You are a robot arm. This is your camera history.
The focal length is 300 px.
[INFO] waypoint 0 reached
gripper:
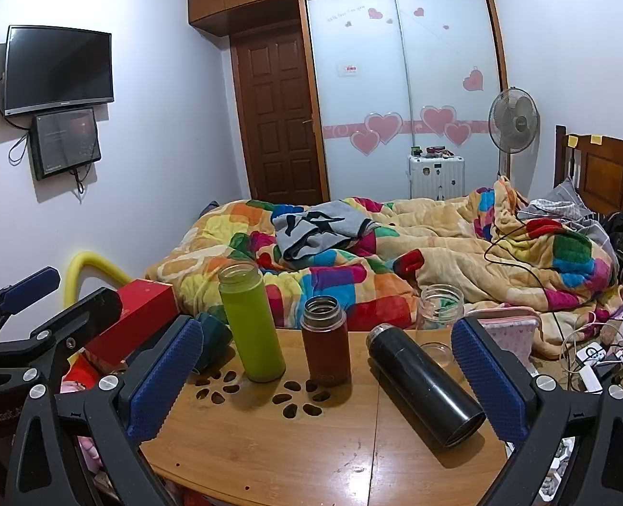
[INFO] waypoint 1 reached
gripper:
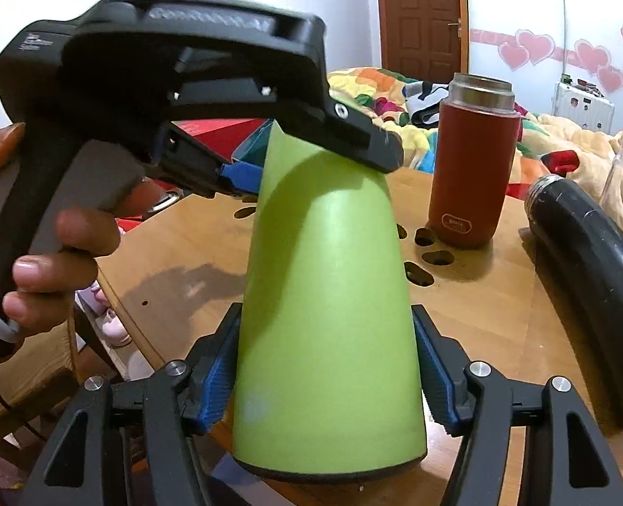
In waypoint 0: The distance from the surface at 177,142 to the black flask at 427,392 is 2.23m.
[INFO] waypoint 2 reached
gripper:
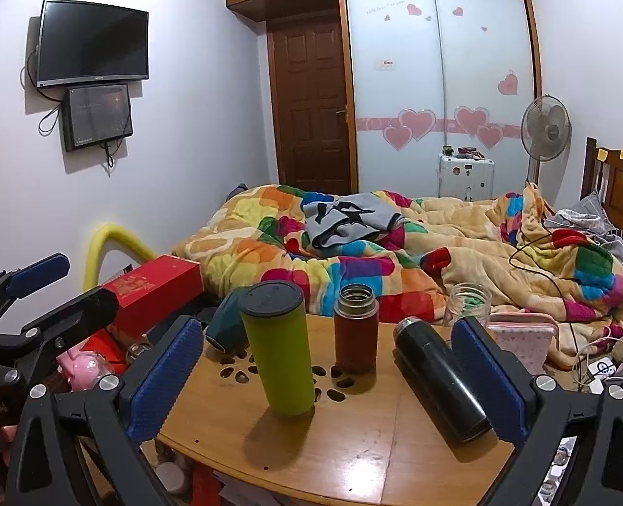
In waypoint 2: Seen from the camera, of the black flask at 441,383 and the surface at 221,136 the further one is the surface at 221,136.
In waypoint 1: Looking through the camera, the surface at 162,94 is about 0.07m away.
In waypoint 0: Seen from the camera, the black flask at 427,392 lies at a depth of 0.29m.
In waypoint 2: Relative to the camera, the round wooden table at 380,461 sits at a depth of 0.27m.
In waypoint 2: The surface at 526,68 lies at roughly 1.47m from the camera.
